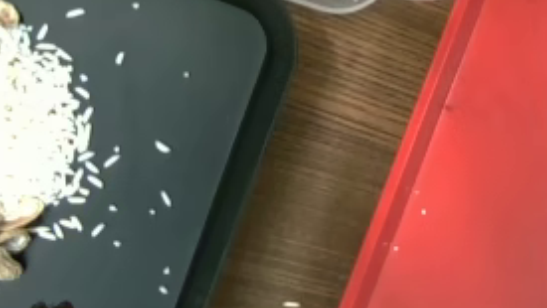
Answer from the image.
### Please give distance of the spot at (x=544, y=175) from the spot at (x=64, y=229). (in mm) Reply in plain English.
The vector from the spot at (x=544, y=175) to the spot at (x=64, y=229) has a length of 196 mm.

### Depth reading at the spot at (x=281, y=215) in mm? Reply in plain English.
Along the camera's viewing axis, the spot at (x=281, y=215) is 273 mm out.

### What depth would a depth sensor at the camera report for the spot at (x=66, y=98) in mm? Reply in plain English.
From the lens, the spot at (x=66, y=98) is about 260 mm away.

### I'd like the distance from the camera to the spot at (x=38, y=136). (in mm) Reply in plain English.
The spot at (x=38, y=136) sits 261 mm from the camera.

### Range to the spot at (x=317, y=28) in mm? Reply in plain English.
Measured from the camera, the spot at (x=317, y=28) is 259 mm away.

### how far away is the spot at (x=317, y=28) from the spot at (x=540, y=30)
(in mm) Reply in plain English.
The spot at (x=317, y=28) lies at a distance from the spot at (x=540, y=30) of about 94 mm.

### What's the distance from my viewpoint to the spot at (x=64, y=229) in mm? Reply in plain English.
The camera's distance to the spot at (x=64, y=229) comes out to 270 mm.

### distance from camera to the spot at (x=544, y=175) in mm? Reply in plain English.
In camera coordinates, the spot at (x=544, y=175) has a depth of 268 mm.

